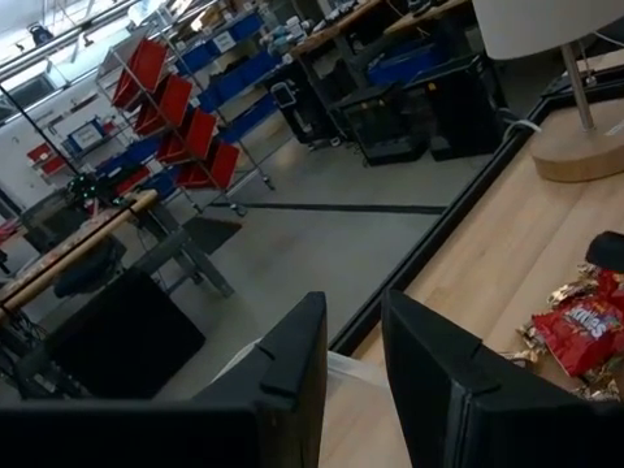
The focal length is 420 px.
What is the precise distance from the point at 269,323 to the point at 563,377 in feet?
6.705

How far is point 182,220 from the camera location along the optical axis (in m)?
4.880

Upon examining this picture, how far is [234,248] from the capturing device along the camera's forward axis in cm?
346.9

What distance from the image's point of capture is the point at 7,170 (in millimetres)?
4571

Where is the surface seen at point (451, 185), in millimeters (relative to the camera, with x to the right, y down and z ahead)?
(804, -280, 2425)

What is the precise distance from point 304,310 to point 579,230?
1.503 feet

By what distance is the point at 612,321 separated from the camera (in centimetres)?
29.6

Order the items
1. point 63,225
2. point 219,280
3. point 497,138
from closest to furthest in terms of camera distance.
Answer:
point 497,138 → point 219,280 → point 63,225

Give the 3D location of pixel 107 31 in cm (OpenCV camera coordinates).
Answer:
(-248.4, -245.3, 507.1)

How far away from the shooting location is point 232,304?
270.3 centimetres

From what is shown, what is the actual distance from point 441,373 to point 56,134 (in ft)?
18.247

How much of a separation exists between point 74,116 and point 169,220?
9.901 ft

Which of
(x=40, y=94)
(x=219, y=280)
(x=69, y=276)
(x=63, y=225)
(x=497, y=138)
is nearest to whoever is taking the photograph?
(x=497, y=138)

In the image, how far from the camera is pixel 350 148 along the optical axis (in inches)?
156.14

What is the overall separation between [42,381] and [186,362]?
0.793 meters

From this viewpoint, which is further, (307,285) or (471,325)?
(307,285)

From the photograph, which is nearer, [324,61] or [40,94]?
[324,61]

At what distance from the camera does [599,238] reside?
243 mm

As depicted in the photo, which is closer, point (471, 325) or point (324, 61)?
point (471, 325)

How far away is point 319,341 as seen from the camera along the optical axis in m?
0.078

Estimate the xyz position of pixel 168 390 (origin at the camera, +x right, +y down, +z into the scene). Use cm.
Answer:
(-78.5, 85.6, 227.7)

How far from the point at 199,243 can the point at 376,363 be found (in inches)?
150.09

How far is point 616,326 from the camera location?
0.958 ft
